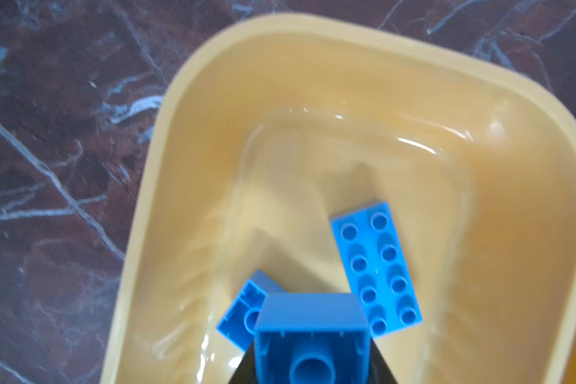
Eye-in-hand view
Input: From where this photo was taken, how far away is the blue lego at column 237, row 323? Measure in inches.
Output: It's roughly 5.5 in from the lens.
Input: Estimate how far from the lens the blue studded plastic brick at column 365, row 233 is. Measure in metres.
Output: 0.139 m.
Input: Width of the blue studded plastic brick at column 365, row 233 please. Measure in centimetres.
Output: 3.1 cm or so.
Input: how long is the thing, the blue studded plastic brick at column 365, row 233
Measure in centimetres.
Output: Approximately 6.3 cm.
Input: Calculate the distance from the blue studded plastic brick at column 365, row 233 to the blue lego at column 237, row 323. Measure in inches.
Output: Looks like 3.2 in.
